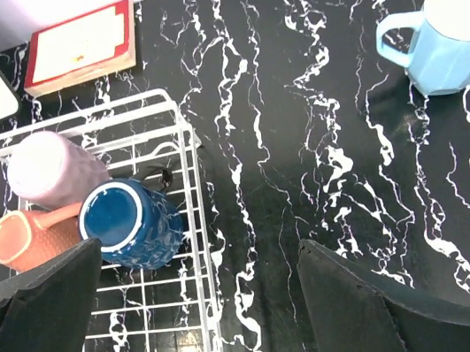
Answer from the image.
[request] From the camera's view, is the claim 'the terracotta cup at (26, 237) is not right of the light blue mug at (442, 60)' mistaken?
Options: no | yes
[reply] no
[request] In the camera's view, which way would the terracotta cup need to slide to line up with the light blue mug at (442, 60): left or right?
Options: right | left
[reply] right
